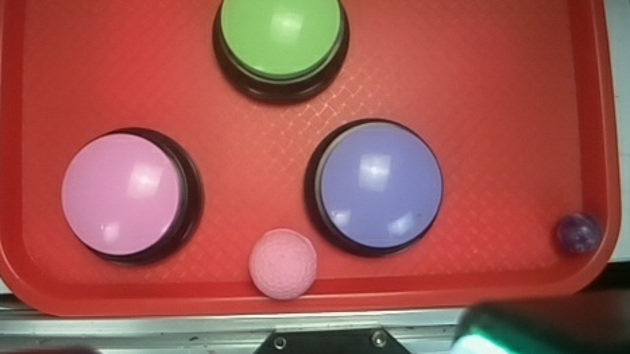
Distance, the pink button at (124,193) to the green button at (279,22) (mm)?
133
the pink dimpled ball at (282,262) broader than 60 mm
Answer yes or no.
No
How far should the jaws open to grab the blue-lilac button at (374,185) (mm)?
75
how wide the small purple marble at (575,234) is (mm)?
30
